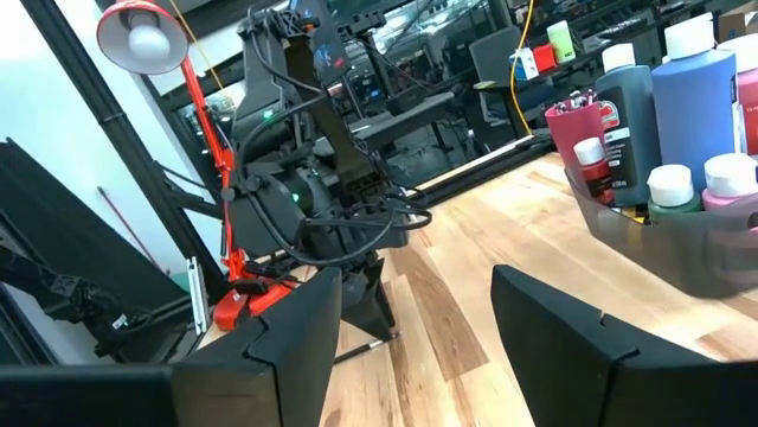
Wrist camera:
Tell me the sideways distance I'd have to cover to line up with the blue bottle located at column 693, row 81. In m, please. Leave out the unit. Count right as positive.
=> +0.211
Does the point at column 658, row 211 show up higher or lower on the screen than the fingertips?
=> higher
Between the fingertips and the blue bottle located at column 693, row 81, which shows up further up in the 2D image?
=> the blue bottle located at column 693, row 81
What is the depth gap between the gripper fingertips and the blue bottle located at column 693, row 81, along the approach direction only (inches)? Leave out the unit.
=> 7.8
